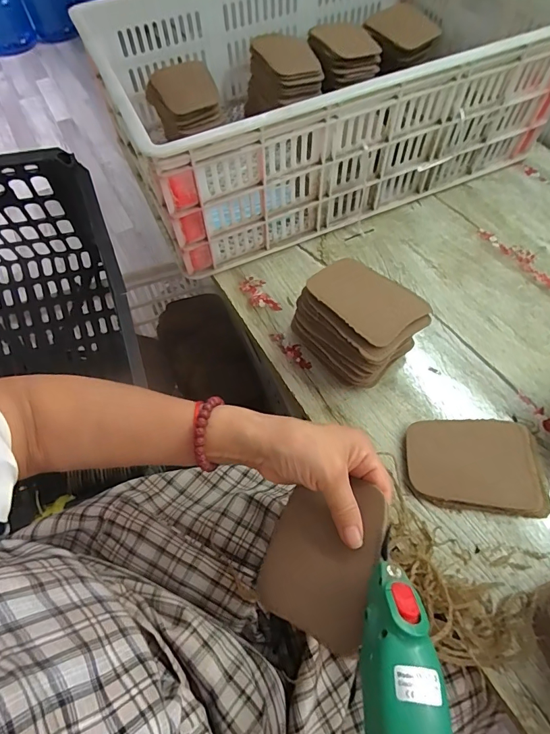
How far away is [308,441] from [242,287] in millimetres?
319

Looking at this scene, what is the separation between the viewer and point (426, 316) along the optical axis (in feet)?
1.375

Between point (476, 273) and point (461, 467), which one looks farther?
point (476, 273)

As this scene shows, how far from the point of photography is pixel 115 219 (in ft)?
5.294

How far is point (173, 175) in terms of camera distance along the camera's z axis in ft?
1.408

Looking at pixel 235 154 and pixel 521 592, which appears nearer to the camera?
pixel 521 592

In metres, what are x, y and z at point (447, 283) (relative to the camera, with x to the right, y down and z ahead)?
(0.230, -0.111, 0.551)

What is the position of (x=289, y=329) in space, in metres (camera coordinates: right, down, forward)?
(0.017, -0.045, 0.511)

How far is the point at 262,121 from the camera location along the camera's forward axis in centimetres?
42.5

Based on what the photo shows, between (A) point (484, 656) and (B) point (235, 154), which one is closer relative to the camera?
(A) point (484, 656)

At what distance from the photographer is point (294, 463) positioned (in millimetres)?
291

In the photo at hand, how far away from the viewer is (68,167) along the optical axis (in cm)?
52.0

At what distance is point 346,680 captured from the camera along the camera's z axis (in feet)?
1.103

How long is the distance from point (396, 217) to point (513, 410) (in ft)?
1.109

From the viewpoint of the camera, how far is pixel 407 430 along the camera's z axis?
432 millimetres

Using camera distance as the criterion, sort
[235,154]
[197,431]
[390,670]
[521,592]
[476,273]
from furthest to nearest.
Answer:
[476,273], [235,154], [521,592], [197,431], [390,670]

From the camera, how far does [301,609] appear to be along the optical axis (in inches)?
11.36

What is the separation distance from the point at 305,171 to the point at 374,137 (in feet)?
0.337

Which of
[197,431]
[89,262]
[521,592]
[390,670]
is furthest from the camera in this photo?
[89,262]

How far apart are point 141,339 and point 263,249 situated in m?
0.399

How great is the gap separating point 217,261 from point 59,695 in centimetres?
49.1

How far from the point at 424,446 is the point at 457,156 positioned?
45.8 centimetres

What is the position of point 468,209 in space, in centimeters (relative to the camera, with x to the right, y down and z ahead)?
(29.5, -23.9, 63.2)
